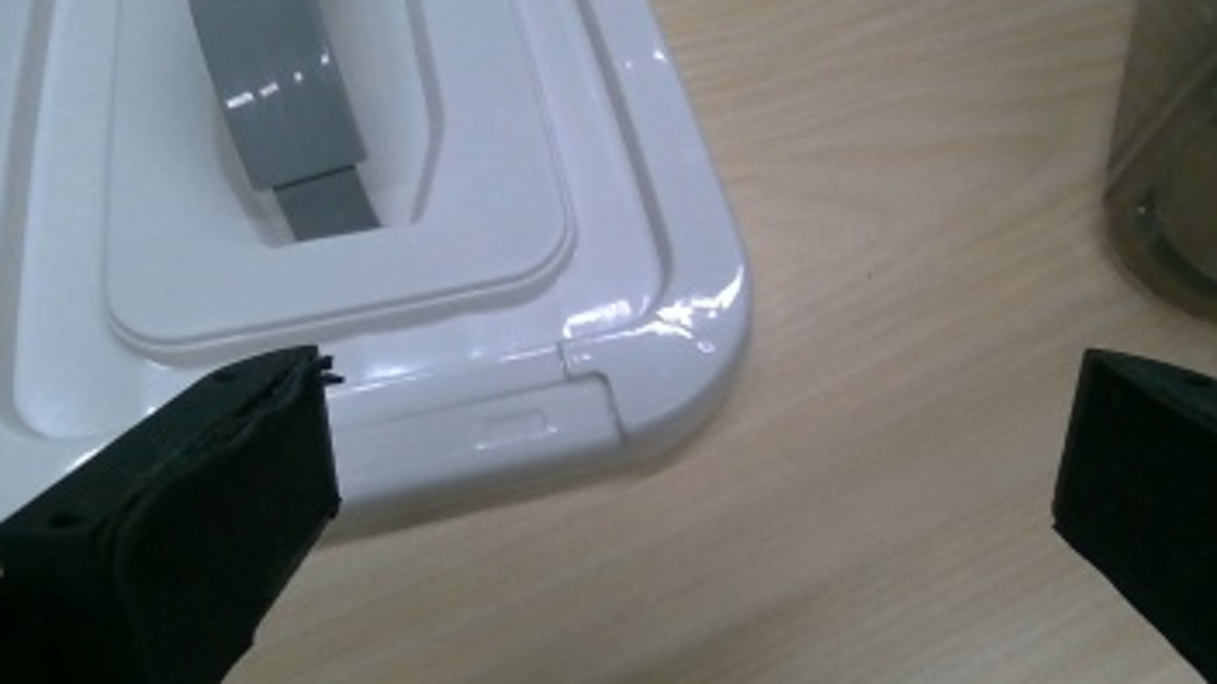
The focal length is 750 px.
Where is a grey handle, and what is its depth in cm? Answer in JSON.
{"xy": [278, 77], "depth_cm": 15.1}
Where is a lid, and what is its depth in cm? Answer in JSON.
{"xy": [326, 233], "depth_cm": 16.1}
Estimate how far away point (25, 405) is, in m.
0.144
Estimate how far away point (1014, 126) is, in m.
0.206
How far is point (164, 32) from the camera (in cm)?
19.4
